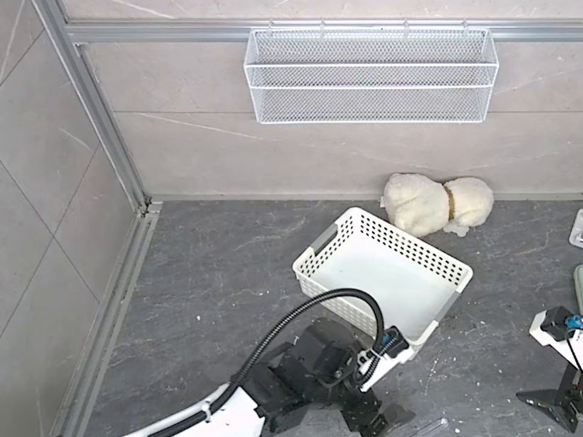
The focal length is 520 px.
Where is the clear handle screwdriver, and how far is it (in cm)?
(441, 423), 88.0 cm
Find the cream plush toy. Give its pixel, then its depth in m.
(420, 205), 1.088 m
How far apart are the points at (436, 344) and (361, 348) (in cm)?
26.5
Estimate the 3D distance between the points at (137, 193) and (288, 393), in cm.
82.2
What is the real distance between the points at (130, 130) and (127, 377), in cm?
53.0
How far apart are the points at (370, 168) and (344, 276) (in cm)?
27.9
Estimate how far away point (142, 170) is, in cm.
121.4
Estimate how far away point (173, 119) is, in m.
1.102
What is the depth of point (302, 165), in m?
1.200
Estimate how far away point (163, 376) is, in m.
0.952
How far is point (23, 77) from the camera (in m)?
0.857
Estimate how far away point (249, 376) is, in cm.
60.4
